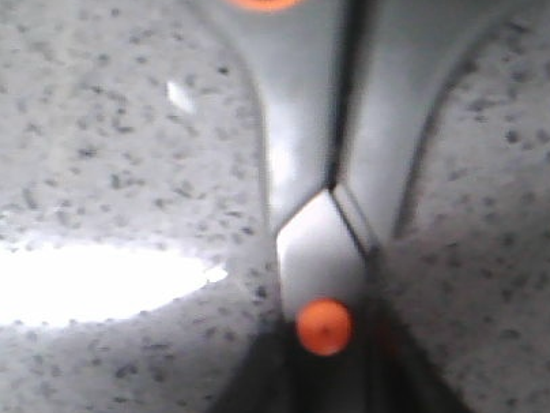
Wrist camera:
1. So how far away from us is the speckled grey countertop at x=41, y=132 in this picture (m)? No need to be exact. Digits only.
0.12
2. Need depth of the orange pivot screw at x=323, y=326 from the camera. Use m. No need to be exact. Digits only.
0.11
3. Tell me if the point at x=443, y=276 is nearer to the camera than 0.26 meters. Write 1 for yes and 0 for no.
1
